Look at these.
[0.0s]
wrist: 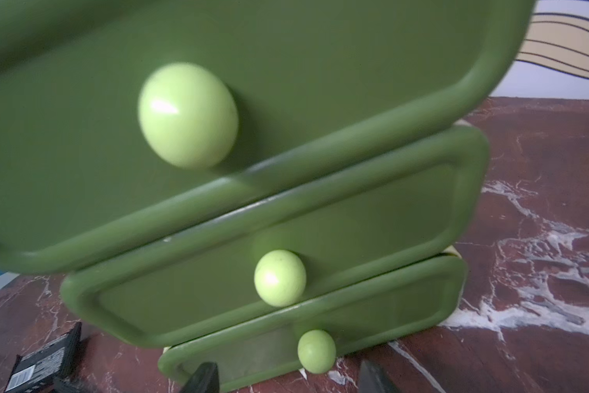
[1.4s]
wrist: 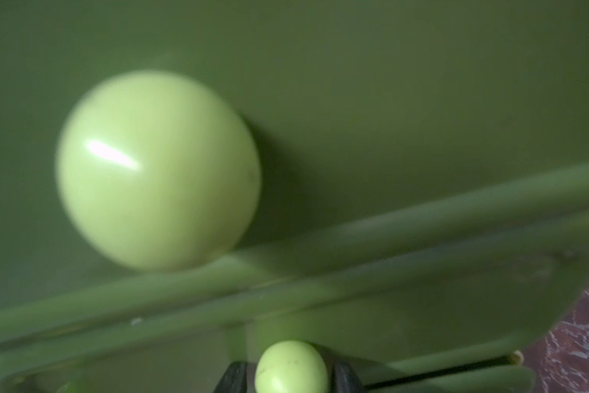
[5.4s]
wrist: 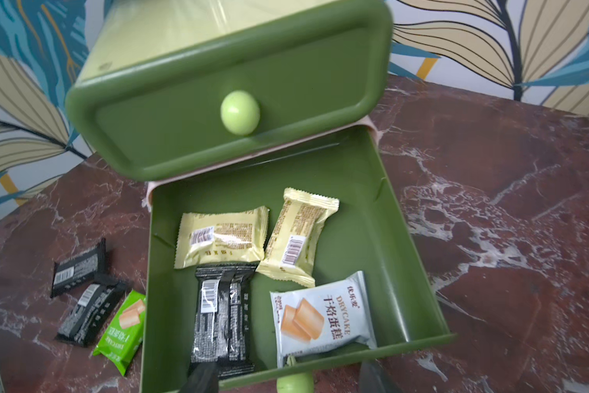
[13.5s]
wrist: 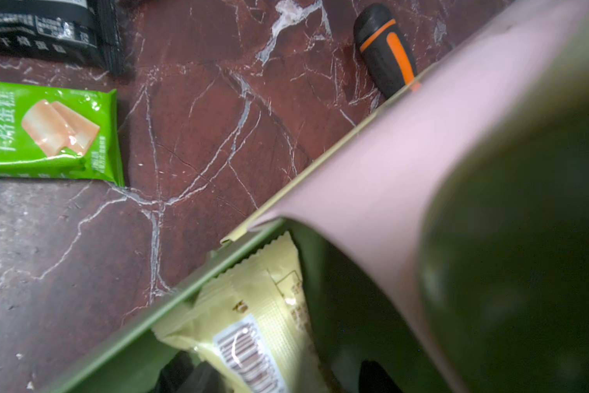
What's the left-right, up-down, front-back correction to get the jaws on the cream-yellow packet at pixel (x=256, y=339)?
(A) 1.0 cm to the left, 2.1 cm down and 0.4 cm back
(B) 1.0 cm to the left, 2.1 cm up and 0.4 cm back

(B)

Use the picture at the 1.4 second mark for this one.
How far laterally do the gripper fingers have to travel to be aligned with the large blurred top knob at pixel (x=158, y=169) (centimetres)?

1.9 cm to the left

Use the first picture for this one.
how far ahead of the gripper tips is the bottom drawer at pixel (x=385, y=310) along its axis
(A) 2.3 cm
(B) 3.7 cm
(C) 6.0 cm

(C)

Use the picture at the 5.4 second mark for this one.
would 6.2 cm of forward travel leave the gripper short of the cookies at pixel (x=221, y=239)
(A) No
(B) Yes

(B)

